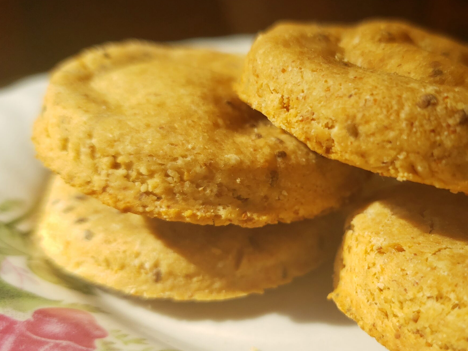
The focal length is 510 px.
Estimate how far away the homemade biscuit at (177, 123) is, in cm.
11.2
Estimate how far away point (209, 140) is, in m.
0.105
